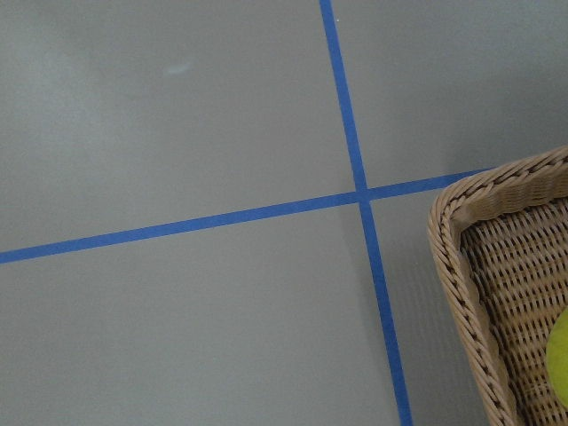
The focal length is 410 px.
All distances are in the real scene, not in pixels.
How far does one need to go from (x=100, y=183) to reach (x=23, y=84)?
13.0cm

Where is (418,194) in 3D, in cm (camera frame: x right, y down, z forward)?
(11.6, -1.7, 35.5)

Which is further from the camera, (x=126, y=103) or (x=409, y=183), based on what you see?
(x=126, y=103)

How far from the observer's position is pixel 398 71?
36.5 cm

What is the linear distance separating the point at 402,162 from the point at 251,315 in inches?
7.39

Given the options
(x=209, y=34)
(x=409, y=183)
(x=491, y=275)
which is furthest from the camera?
(x=209, y=34)

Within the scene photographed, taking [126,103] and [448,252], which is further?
[126,103]

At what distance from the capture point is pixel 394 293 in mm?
347

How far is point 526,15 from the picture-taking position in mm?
357

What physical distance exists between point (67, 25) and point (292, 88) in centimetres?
23.3

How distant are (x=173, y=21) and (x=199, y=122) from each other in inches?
3.99

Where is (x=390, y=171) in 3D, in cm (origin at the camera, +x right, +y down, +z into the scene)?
(9.3, -3.8, 35.9)

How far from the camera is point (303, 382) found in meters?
0.350

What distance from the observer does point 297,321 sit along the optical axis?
1.169 ft

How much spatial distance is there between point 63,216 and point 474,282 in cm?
36.7

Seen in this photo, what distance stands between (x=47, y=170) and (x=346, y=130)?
28.5 centimetres

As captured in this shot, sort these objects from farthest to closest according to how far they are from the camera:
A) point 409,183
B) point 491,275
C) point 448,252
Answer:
point 409,183 → point 491,275 → point 448,252

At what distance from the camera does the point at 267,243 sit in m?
0.366

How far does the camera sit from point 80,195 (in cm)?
38.8

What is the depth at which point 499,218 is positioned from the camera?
33.3cm

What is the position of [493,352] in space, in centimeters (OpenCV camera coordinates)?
(14.9, 9.8, 29.2)

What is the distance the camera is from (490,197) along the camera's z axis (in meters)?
0.310
